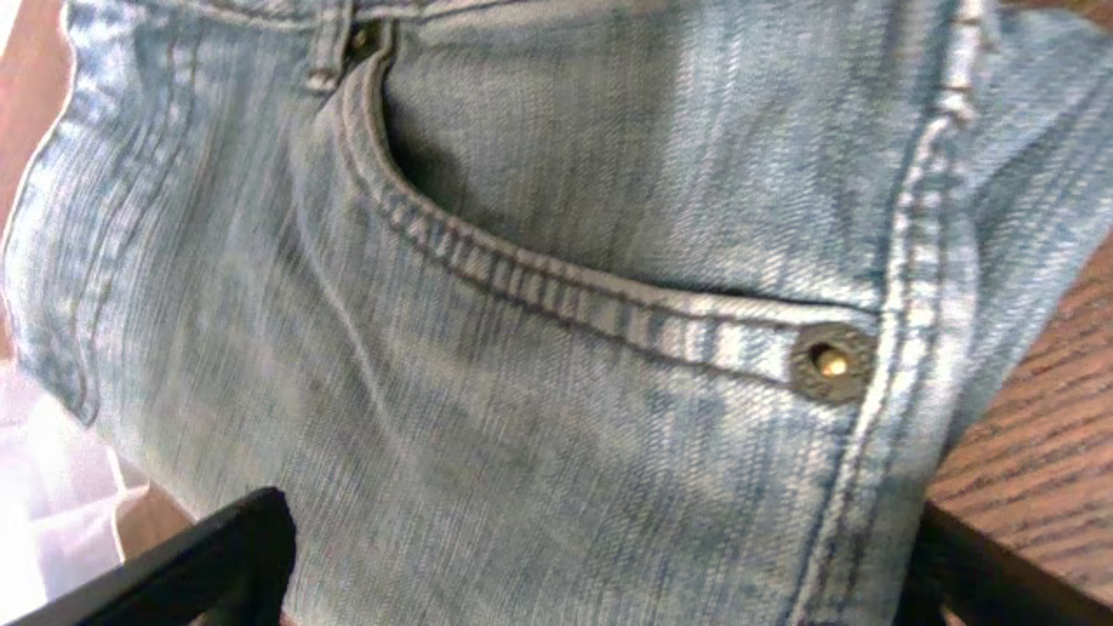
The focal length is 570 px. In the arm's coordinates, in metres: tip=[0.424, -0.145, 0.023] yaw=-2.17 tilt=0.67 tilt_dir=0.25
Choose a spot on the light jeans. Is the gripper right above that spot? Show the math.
Light jeans: pixel (520, 348)
Where the gripper would land: (550, 518)
Offset right in the picture ≈ -0.008 m
Offset up in the picture ≈ 0.027 m
Picture right, in the arm's axes = (cos(yaw), sin(yaw)) = (cos(-2.17), sin(-2.17)) = (-0.564, -0.826)
Picture up, in the arm's axes = (-sin(yaw), cos(yaw)) = (0.826, -0.564)
Move = offset right × picture right + offset up × picture up = -0.008 × (-0.564, -0.826) + 0.027 × (0.826, -0.564) = (0.027, -0.009) m
Target = tip + move = (0.424, -0.145) + (0.027, -0.009) = (0.451, -0.154) m
Distance to move = √(0.027² + (-0.009)²) = 0.028 m
Lined up (within 0.02 m)? 0.028 ≥ 0.02, so no
